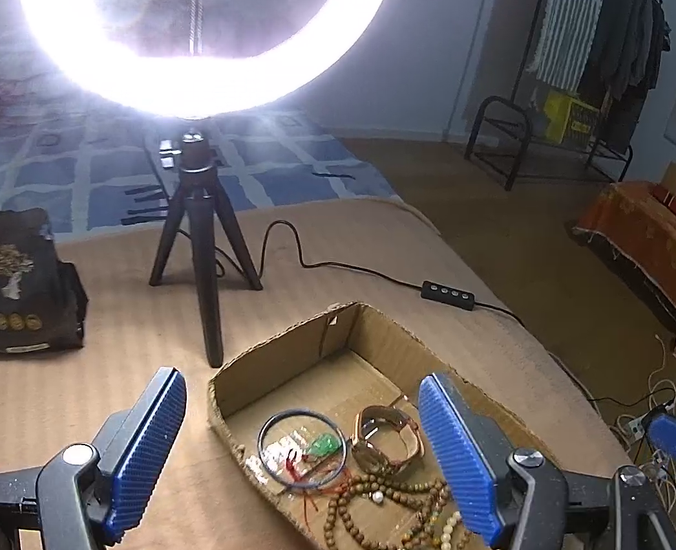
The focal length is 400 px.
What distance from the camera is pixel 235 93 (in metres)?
0.254

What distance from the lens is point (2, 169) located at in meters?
0.549

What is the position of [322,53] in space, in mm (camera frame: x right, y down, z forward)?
(-8, -155, 249)

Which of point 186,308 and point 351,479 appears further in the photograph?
point 186,308

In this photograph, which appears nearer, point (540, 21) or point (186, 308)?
point (186, 308)

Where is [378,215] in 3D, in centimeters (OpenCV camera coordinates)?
(6.3, -9.2, 61.3)

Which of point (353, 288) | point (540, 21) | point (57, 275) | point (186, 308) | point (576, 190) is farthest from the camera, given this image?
point (576, 190)

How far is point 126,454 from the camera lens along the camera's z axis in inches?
2.87

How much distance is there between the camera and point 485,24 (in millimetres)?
1689

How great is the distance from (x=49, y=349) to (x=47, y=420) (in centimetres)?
8.1

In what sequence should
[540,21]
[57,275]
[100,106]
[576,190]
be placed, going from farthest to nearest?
[576,190] > [540,21] > [100,106] > [57,275]

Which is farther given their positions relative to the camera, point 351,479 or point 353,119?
point 353,119

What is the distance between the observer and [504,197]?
1665 millimetres

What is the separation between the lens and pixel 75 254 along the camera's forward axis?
1.343ft

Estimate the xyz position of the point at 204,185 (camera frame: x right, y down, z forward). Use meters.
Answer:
(-0.106, -0.072, 0.300)

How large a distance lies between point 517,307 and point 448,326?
2.430 ft

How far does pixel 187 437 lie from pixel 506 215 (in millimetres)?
1517

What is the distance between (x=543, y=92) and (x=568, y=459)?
2113mm

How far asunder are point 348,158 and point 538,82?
179.2cm

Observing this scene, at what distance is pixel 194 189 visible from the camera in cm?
29.8

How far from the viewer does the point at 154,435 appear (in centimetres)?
8.6

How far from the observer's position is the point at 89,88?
215mm

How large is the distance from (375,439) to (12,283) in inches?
13.33
